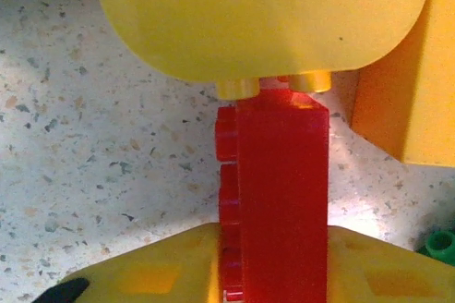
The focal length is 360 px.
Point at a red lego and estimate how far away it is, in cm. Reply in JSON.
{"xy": [281, 205], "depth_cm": 7.4}
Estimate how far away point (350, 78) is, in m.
0.10
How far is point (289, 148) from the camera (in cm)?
7.2
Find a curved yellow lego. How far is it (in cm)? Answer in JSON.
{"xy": [268, 30], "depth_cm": 6.9}
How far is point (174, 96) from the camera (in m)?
0.10
